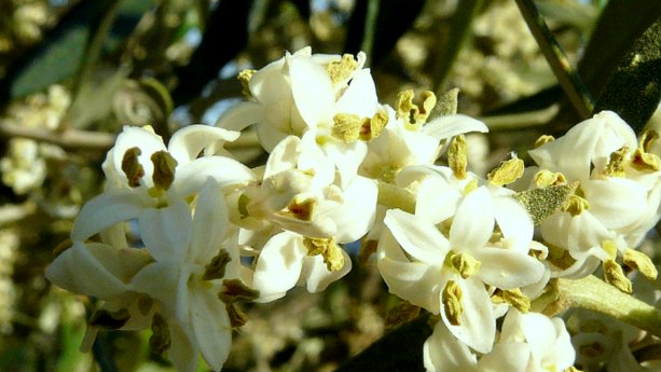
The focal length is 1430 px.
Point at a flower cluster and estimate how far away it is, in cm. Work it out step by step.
Position in the image: (397, 217)
Opposite edges: (86, 208), (651, 264)
Apparent size = sqrt((651 - 86)^2 + (264 - 208)^2) = 568 px
Real size: about 2.7 cm
Distance = focal length * real size / apparent size = 1430 * 2.7 / 568 = 6.8 cm
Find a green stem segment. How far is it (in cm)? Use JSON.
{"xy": [636, 315], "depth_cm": 7.5}
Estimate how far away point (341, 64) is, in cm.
7.3
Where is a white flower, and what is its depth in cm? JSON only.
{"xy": [190, 275], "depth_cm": 6.4}
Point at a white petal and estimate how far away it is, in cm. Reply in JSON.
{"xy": [94, 270], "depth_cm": 6.5}
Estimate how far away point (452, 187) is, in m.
0.069
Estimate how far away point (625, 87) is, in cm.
7.7
